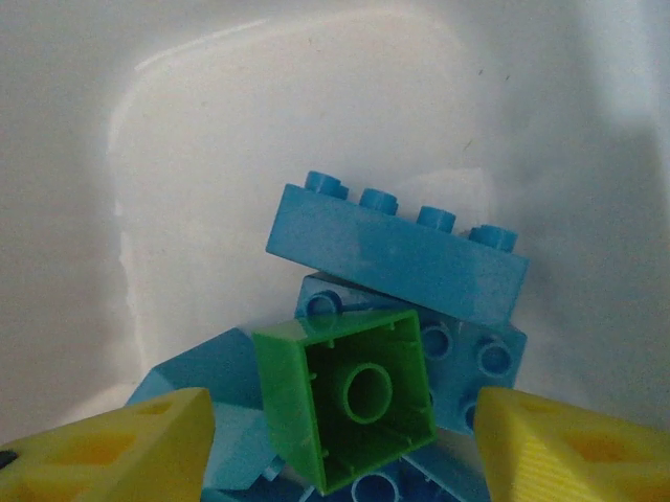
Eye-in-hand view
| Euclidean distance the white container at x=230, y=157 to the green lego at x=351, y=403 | 3.6 inches |
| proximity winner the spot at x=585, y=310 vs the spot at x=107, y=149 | The spot at x=585, y=310 |
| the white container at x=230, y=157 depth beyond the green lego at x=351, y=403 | 1.7 inches |
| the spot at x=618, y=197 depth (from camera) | 3.0 inches |
